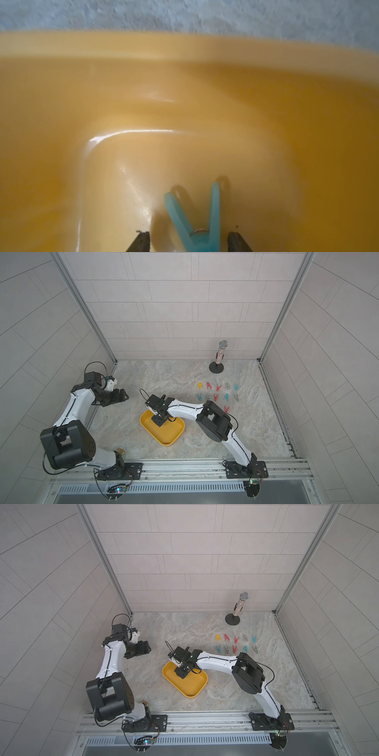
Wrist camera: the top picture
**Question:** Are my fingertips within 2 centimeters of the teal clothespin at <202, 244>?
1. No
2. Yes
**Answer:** 2

